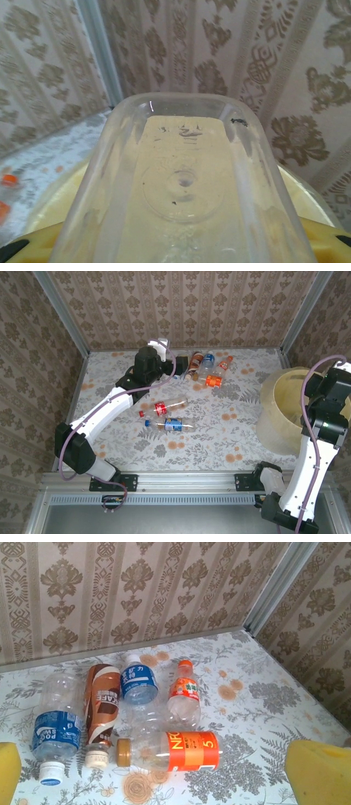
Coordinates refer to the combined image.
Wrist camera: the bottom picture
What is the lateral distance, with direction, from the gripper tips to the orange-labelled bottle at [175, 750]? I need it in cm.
Maybe 3.9 cm right.

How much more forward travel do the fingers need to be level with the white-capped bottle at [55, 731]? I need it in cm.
20.4 cm or so.

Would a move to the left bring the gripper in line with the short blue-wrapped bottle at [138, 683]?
yes

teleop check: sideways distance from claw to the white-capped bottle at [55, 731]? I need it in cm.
Probably 12.4 cm left.

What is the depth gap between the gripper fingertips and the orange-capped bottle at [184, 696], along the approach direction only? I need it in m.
Looks like 0.313 m.

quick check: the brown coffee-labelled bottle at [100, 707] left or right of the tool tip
Left, that's it.

